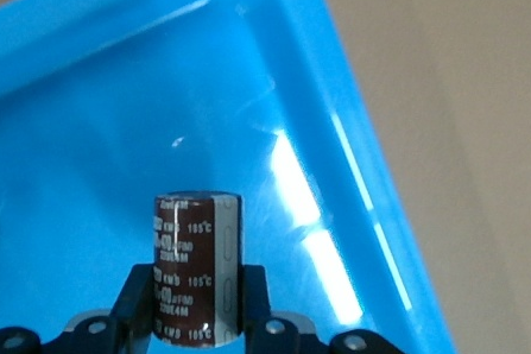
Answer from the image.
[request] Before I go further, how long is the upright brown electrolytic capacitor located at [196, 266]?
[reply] 4.7 centimeters
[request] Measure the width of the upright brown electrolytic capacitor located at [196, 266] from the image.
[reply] 2.8 centimeters
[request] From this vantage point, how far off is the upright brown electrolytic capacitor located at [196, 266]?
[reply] 14.2 centimeters
